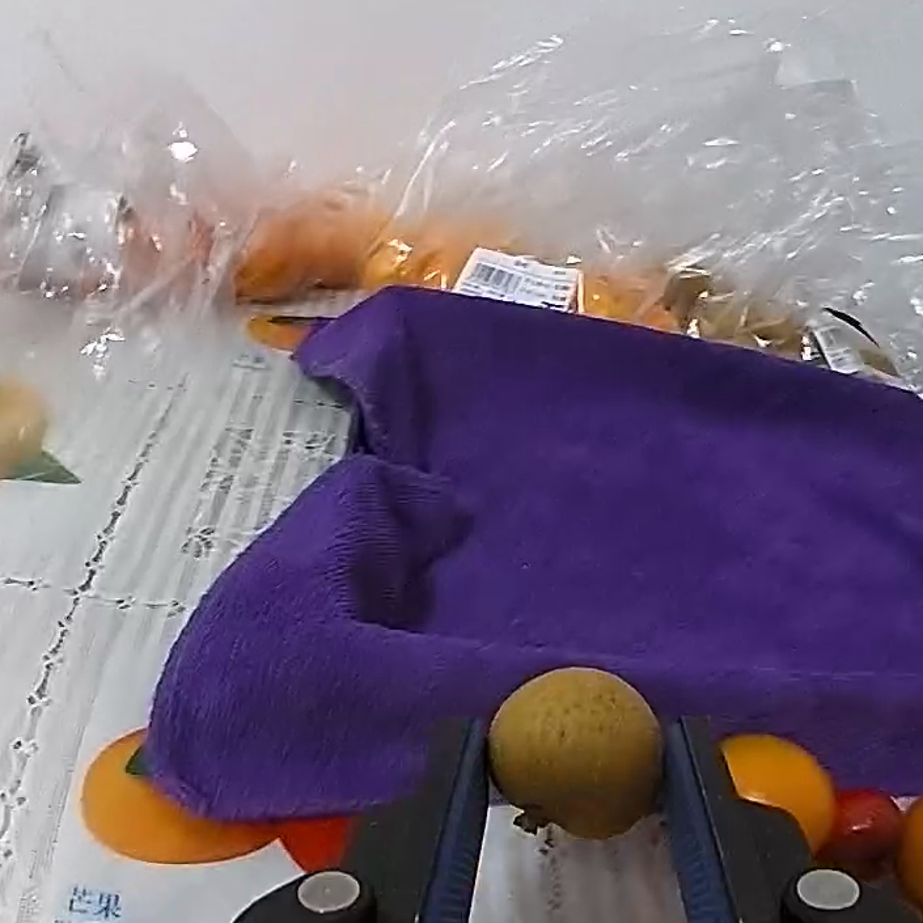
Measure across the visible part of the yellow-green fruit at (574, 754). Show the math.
True span ≈ 2.5 cm
Edges: (574, 668), (574, 833)
Apparent span = 833 - 668 = 165 px
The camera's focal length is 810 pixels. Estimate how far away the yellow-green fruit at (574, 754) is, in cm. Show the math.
Distance from the camera = focal length * true span / apparent span = 810 * 2.5 / 165 = 12.3 cm
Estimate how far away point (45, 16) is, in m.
0.335
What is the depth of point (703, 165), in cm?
42.3
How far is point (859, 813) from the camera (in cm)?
17.5
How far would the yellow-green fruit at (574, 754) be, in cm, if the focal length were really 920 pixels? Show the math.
Distance from the camera = focal length * true span / apparent span = 920 * 2.5 / 165 = 13.9 cm
